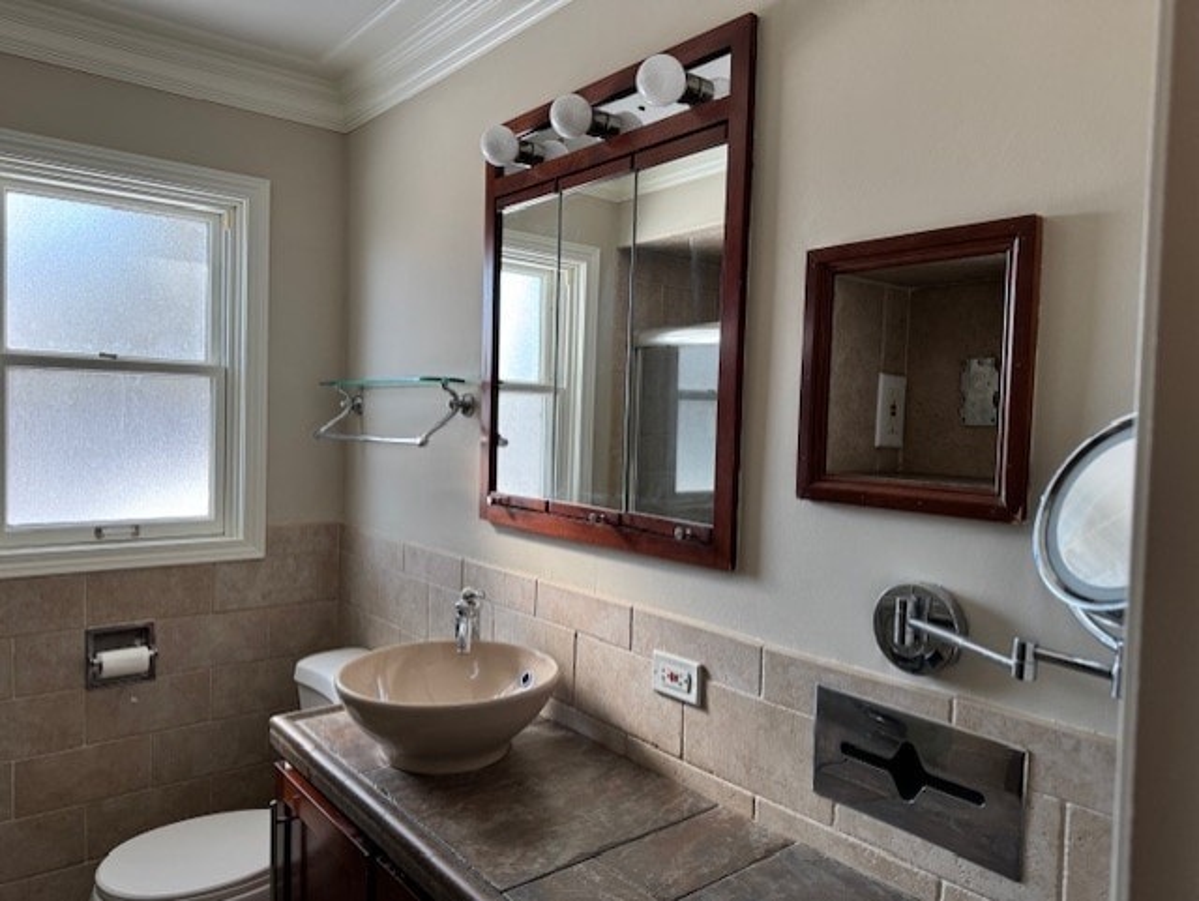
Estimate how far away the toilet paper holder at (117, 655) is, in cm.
238.1
